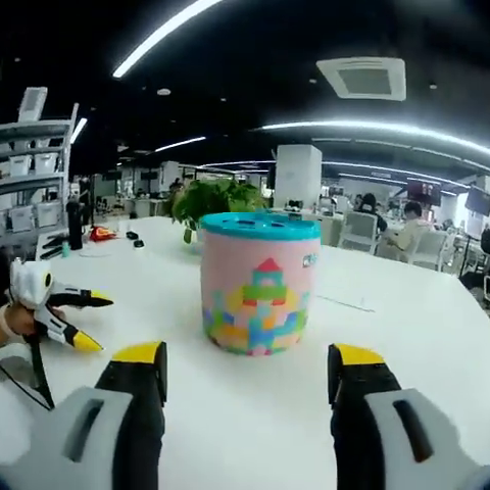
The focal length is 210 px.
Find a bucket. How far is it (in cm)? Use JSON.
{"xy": [258, 281], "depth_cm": 27.2}
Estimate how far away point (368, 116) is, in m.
2.720
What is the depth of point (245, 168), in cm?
580.4
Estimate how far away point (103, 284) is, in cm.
49.8
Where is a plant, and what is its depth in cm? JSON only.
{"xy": [212, 199], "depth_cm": 69.9}
